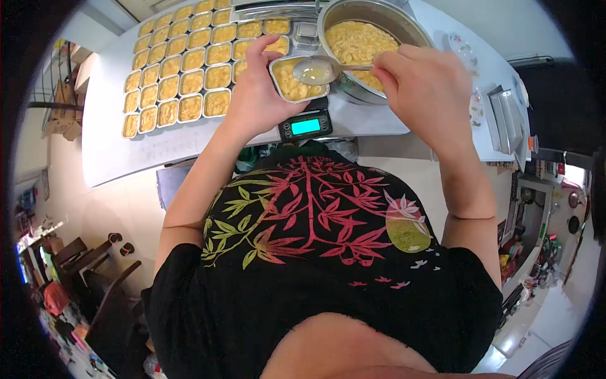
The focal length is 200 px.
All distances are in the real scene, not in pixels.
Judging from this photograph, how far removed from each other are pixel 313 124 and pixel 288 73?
0.223 m

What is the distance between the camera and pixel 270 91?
19.8 cm

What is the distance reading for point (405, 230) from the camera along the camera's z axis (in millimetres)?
179

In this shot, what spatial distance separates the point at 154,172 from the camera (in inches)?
40.65

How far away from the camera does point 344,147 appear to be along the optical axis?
1006 millimetres

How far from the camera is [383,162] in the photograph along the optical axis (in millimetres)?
1200

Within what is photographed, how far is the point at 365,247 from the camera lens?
0.551 feet

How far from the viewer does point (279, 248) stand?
0.161 metres

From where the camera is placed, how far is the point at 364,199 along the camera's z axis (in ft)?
0.641

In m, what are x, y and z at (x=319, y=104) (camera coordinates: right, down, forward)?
(0.022, -0.224, 0.435)

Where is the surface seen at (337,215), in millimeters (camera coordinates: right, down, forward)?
(26, 18, 187)

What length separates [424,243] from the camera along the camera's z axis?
0.173 metres

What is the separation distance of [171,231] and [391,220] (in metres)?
0.291

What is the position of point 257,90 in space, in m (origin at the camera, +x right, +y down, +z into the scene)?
(-0.060, -0.120, 0.189)
